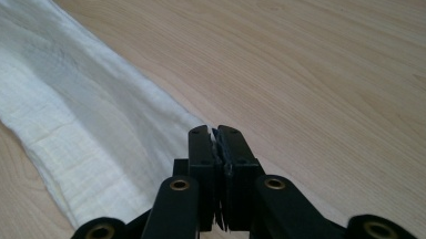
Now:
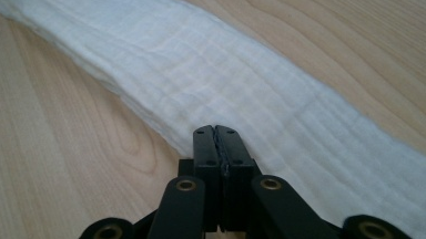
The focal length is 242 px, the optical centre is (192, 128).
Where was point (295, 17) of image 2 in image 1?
[151, 77]
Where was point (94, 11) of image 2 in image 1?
[11, 85]
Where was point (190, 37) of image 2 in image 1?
[80, 96]
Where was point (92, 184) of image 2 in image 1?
[1, 204]
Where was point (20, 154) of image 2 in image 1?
out of view
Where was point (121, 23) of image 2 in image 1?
[31, 92]
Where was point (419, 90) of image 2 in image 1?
[218, 113]
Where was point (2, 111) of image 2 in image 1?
out of view
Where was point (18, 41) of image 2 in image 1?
out of view
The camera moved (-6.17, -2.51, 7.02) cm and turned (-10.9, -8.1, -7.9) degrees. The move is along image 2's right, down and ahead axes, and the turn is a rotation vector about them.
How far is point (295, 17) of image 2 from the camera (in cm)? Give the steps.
Same point in image 1: (151, 77)
Lens distortion: small
Without the rotation = (151, 77) rotated by (10.9, 8.1, 7.9) degrees = (195, 24)
Disparity in x = 195 - 295 = -100 px
Pixels from centre = 195 - 192 = 3 px
Depth = (focal length * move right - pixels from centre * move ahead) / disparity = (242 * (-6.17) - 3 * 7.02) / (-100) = (-1493.14 - 21.06) / (-100) = -1514.2 / (-100) = 15.1 cm
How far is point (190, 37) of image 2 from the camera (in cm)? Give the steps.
Same point in image 1: (80, 96)
Lens distortion: small
Without the rotation = (80, 96) rotated by (10.9, 8.1, 7.9) degrees = (123, 37)
Disparity in x = 123 - 190 = -67 px
Pixels from centre = 123 - 192 = -69 px
Depth = (focal length * move right - pixels from centre * move ahead) / disparity = (242 * (-6.17) - (-69) * 7.02) / (-67) = (-1493.14 - (-484.38)) / (-67) = -1008.76 / (-67) = 15.1 cm
